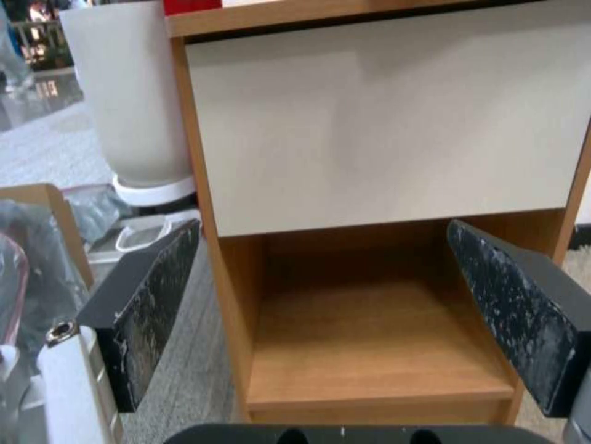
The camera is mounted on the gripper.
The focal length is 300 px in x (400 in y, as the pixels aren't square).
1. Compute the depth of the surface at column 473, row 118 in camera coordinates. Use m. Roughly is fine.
0.27
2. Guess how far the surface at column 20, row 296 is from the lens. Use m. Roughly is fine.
0.51
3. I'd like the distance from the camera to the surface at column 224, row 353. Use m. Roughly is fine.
0.58
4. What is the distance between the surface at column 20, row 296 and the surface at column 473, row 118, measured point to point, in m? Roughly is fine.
0.70
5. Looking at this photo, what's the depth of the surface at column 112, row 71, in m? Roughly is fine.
0.79
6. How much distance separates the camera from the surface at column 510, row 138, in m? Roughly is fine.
0.27
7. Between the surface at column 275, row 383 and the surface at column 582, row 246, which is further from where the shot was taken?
surface at column 582, row 246
